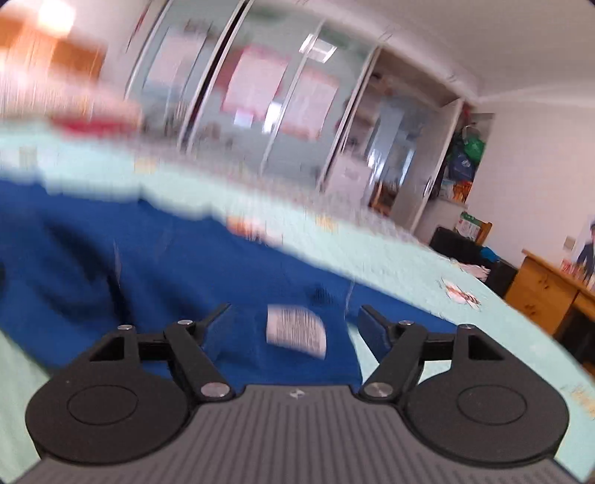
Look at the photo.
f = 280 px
In this photo, does point (417,83) lie less than 1 m from the point the shot was taken from?
No
what depth is point (214,67) at
Measure in m. Number only.
1.96
Depth to point (301,160), please. Measure in m. Number only.
2.40
How far away does point (505,63) sit from the point where this was shot? Measure in m. Number only.
1.68
Give the 3D distance separating point (505,63) and point (417,83). Measure in m. Number only.
1.09
How far is point (325,48) from where the picture was taken? Measure in m. Number only.
2.06
Report the depth value at point (245,150). Measure in m. Number only.
2.28
